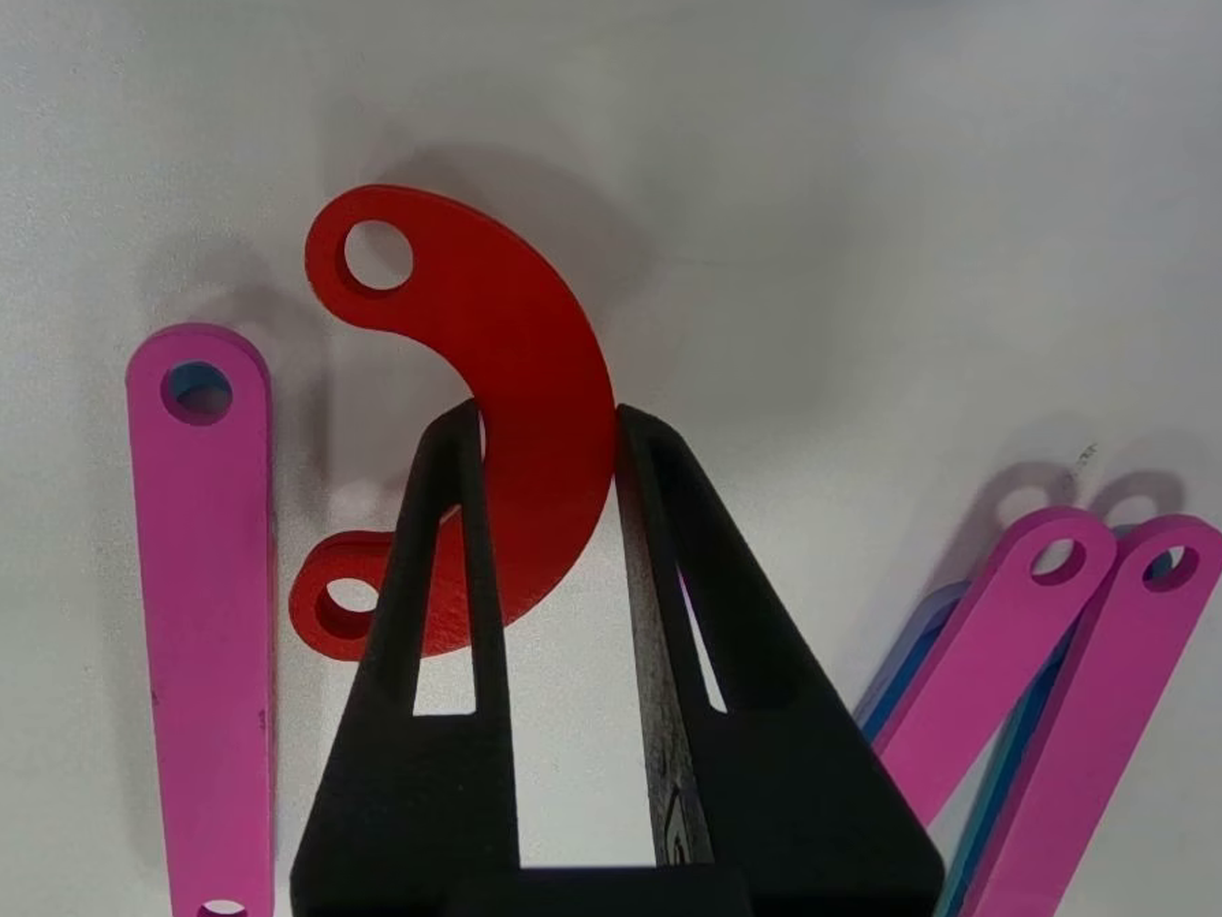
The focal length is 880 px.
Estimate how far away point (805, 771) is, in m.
0.073
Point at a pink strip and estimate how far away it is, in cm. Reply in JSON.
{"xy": [201, 446], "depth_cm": 13.0}
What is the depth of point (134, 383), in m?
0.124
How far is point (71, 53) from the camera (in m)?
0.114
